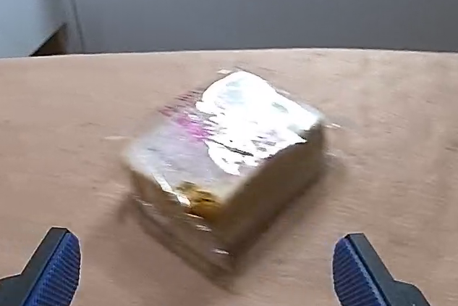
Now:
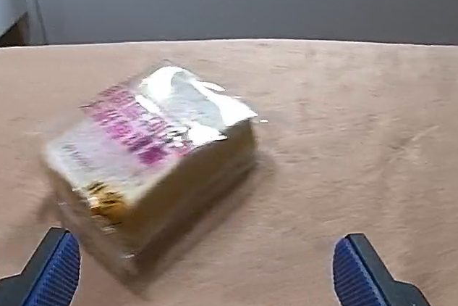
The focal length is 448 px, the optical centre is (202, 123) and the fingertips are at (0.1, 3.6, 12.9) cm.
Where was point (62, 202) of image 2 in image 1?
[147, 203]
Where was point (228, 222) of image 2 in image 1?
[306, 221]
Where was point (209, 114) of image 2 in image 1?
[283, 118]
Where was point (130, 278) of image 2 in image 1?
[218, 274]
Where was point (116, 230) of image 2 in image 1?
[208, 227]
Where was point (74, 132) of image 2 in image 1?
[155, 136]
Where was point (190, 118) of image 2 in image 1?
[266, 123]
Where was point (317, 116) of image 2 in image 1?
[378, 121]
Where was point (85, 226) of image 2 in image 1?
[172, 224]
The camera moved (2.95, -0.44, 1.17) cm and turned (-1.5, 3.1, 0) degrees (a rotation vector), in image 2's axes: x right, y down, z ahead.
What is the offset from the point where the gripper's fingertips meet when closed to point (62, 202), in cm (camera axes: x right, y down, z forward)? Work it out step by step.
Same point in image 1: (147, 203)
Lens distortion: too large to triangulate
Depth ≈ 22.3 cm
Right of the camera ≈ -7.3 cm
Down from the camera ≈ 4.1 cm
Offset = (right, down, depth) - fingertips = (-7.3, 4.1, 22.3) - (0.1, 3.6, 12.9) = (-7.4, 0.5, 9.4) cm
Between the fingers? no
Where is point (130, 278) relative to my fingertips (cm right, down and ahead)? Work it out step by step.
Same point in image 1: (218, 274)
Lens distortion: too large to triangulate
Depth ≈ 19.9 cm
Right of the camera ≈ -3.4 cm
Down from the camera ≈ 7.3 cm
Offset = (right, down, depth) - fingertips = (-3.4, 7.3, 19.9) - (0.1, 3.6, 12.9) = (-3.5, 3.7, 7.0) cm
Between the fingers? no
